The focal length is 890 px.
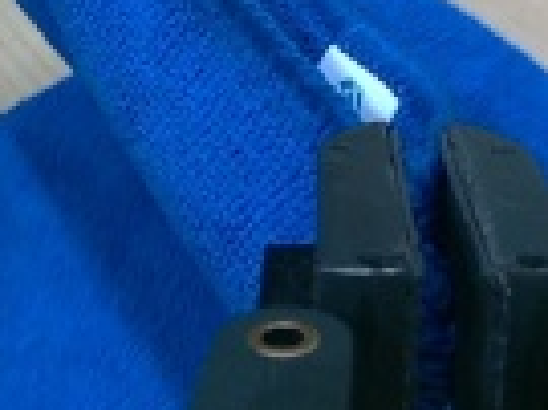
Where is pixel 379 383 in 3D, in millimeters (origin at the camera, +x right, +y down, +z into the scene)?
(9, 15, 76)

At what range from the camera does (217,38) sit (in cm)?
13.0

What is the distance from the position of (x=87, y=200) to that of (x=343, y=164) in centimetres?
12.2

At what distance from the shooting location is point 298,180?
0.380 ft

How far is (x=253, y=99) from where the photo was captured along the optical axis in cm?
12.0

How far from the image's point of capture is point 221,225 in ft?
0.427

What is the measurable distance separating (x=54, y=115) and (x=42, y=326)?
56mm

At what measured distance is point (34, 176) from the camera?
0.686 feet

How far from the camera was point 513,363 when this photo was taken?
7.4 centimetres

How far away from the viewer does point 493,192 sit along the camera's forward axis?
8.7cm

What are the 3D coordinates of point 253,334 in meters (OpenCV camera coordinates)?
(-0.001, 0.010, 0.069)

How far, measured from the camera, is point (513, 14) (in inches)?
9.15

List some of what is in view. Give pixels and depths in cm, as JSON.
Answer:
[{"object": "small white tag", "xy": [363, 87], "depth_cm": 11.2}, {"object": "cloth", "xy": [176, 119], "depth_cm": 13.6}]
